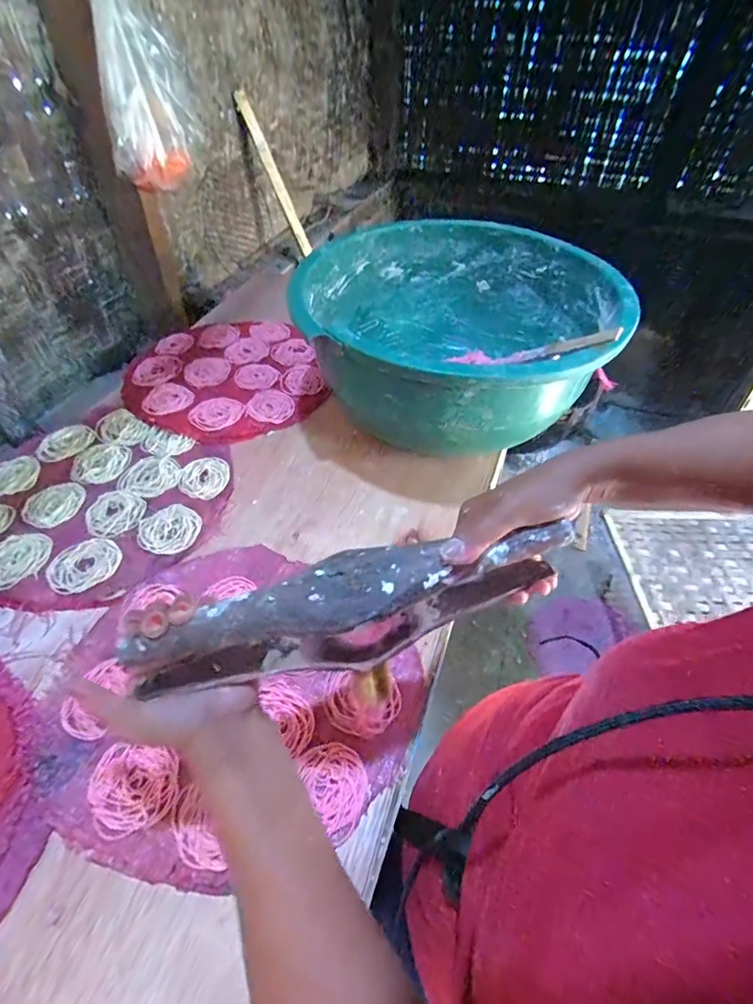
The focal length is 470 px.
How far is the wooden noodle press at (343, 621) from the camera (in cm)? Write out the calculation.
Opposite edges: (118, 662), (575, 534)
True size ≈ 33.9 cm
Apparent size = √((575 - 118)² + (662 - 534)²) = 475 px
Distance from the camera = focal length · true size / apparent size = 470 · 33.9 / 475 = 33.5 cm
